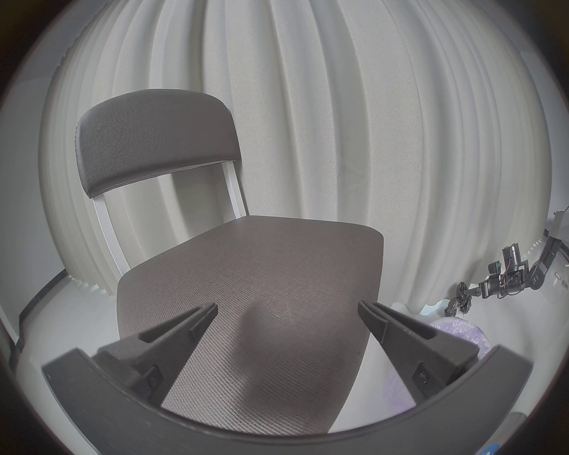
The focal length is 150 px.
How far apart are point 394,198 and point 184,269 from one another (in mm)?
488

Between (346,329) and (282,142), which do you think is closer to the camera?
(346,329)

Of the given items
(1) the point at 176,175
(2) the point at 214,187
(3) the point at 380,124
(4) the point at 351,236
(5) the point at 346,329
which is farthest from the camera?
(2) the point at 214,187

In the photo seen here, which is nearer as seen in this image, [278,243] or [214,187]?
[278,243]

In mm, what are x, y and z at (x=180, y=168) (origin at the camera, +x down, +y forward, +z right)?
(-128, 281, -223)

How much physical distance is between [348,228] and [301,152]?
248 mm

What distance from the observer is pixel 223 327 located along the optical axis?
112mm

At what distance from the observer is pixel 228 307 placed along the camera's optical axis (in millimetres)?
132

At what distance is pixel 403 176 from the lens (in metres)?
0.32

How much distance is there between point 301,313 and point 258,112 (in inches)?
17.01

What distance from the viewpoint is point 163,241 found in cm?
45.8

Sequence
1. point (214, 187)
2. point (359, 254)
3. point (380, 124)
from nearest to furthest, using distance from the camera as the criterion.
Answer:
1. point (359, 254)
2. point (380, 124)
3. point (214, 187)

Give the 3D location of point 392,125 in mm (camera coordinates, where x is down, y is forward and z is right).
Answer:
(-254, 287, 273)

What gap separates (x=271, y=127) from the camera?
351 mm

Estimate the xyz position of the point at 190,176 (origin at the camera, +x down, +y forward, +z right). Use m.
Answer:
(-0.145, 0.381, -0.263)

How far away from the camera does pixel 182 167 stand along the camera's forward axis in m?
0.29

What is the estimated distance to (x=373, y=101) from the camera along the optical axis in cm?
28.9

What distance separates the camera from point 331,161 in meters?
0.29

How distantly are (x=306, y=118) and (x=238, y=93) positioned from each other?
0.20 m

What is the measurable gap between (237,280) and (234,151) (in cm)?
36.1

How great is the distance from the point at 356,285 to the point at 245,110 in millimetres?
448

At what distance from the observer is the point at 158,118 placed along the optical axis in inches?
8.69

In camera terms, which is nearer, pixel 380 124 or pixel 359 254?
pixel 359 254
